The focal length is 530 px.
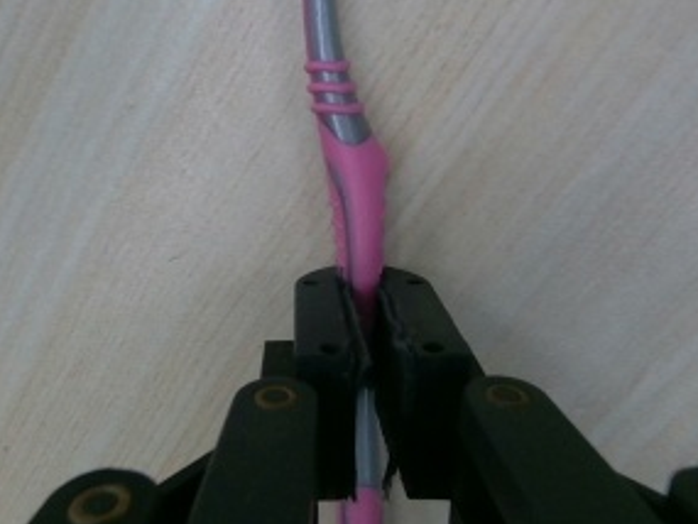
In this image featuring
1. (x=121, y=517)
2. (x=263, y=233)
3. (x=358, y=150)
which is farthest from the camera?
(x=263, y=233)

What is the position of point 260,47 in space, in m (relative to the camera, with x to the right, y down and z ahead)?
(-0.017, -0.040, 0.099)

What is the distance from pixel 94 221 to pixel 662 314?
11.7 cm

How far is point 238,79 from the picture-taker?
3.97 inches

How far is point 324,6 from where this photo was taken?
0.313ft

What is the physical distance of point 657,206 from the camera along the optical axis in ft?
0.340

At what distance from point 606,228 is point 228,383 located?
8.3 cm

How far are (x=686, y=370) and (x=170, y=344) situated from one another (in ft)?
0.354

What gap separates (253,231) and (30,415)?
0.071 m

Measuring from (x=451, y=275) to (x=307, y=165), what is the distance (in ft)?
0.119

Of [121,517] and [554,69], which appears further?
[554,69]

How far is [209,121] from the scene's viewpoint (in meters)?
0.103

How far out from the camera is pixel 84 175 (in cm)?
10.6

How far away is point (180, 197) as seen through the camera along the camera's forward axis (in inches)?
4.19

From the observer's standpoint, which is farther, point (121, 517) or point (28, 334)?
point (28, 334)

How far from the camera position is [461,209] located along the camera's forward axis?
0.344 feet

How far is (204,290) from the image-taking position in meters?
0.111

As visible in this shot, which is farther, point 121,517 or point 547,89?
point 547,89

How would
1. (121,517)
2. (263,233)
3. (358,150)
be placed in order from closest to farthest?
(121,517) < (358,150) < (263,233)

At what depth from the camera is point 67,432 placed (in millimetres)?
120

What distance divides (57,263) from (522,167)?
9.8 cm

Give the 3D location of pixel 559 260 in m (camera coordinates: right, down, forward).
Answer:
(0.041, 0.000, 0.107)

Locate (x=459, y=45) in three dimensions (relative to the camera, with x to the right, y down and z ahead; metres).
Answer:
(0.020, -0.039, 0.098)
